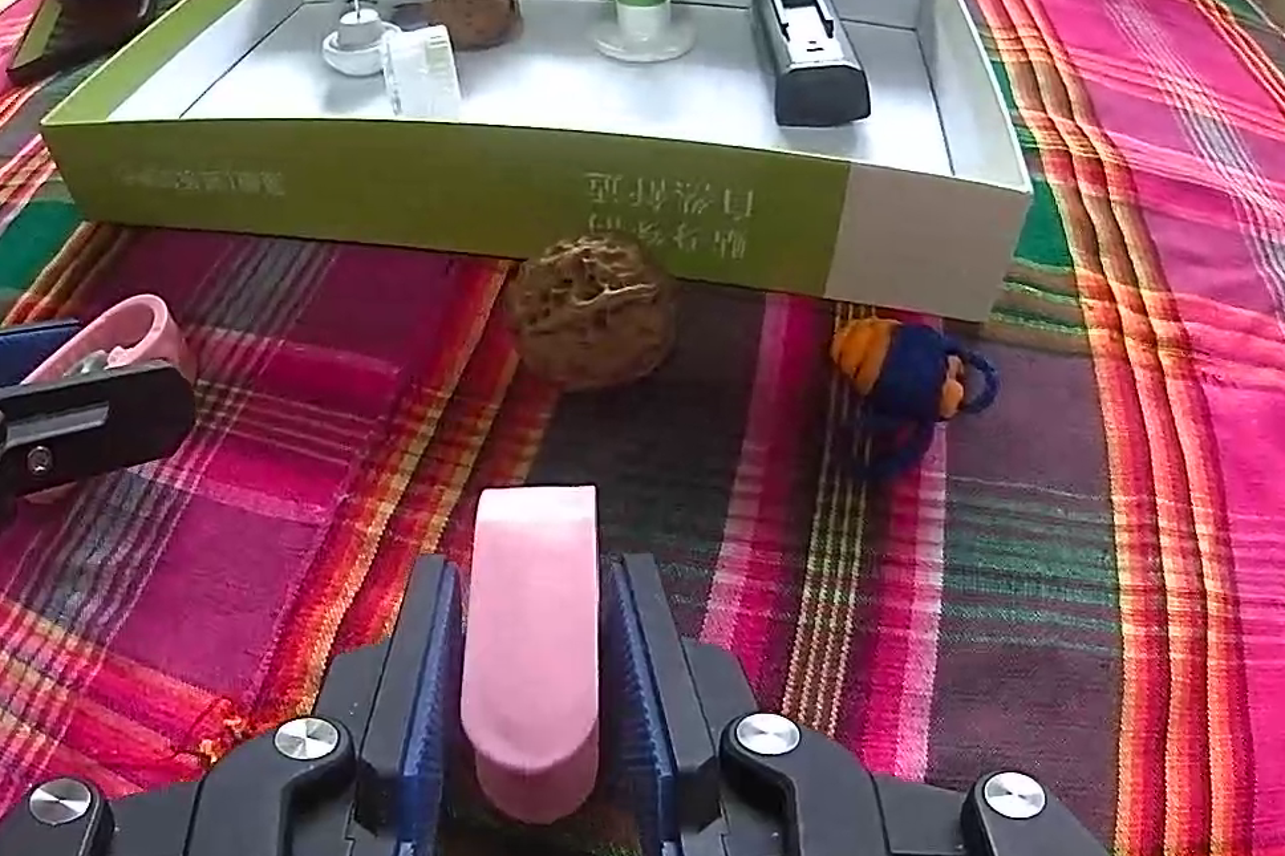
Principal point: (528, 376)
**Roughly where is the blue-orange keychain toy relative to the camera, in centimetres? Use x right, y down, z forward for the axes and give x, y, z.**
[6.8, 0.0, 13.2]

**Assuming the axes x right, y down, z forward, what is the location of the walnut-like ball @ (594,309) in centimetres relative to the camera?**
[1.2, -1.2, 13.9]

